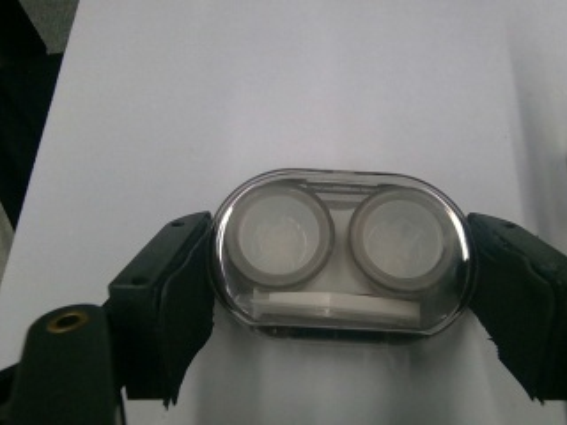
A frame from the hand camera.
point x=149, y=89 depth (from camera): 13 centimeters.
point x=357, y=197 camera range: 9 centimeters.
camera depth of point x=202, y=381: 10 centimeters.
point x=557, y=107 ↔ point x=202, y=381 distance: 13 centimeters.
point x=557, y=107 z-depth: 12 centimeters.
